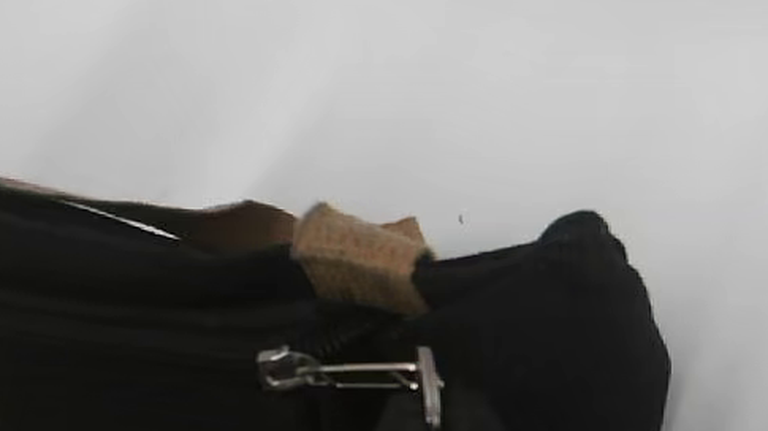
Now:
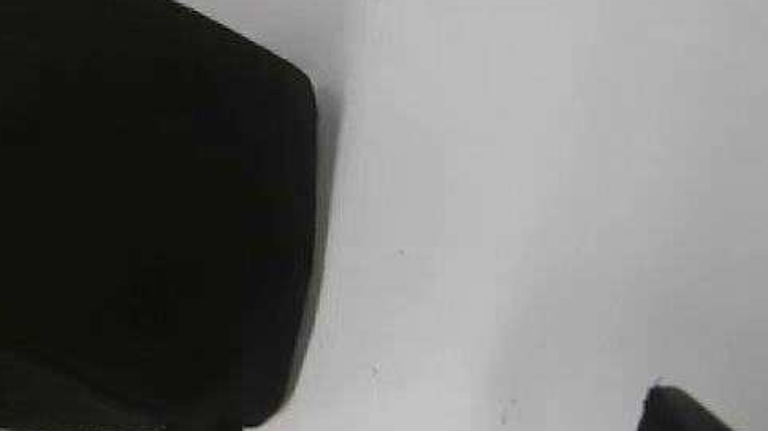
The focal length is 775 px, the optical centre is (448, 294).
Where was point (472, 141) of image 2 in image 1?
out of view
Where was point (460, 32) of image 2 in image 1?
[755, 308]
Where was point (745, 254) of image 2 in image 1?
out of view
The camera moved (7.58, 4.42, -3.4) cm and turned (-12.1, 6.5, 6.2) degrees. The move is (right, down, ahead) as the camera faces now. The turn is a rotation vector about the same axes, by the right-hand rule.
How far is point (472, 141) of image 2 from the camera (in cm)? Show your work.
In image 1: out of view, so can't triangulate
Estimated depth: about 33.4 cm
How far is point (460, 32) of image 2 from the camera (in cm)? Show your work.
In image 1: (755, 308)
Lens distortion: small
With the camera's turn undone = (755, 308) rotated by (12.1, -6.5, -6.2) degrees = (654, 117)
Disparity in x = 654 - 460 = 194 px
Pixels from centre = 654 - 448 = 206 px
Depth = (focal length * move right - pixels from centre * move ahead) / disparity = (775 * 7.58 - 206 * (-3.4)) / 194 = (5874.5 - (-700.4)) / 194 = 6574.9 / 194 = 33.9 cm
